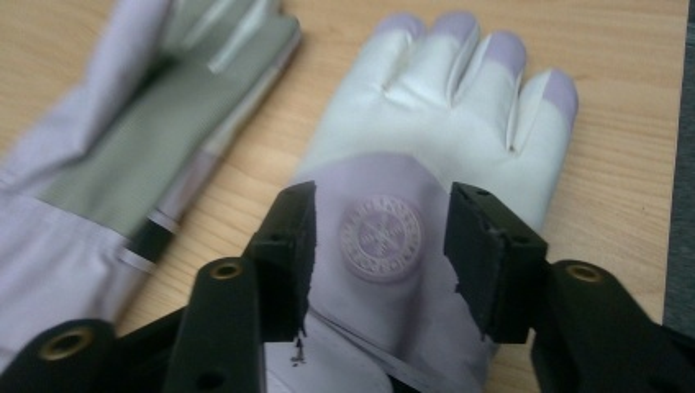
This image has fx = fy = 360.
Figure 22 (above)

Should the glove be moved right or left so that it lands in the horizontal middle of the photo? Right
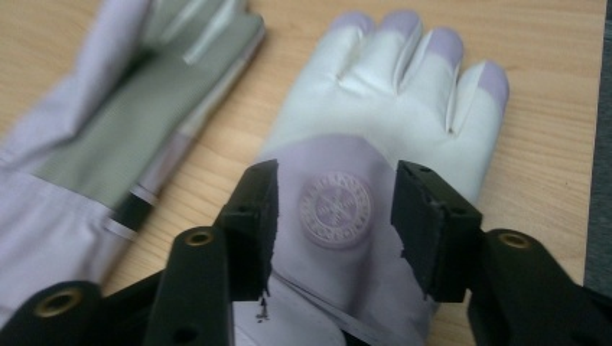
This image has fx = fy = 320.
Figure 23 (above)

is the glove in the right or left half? Left
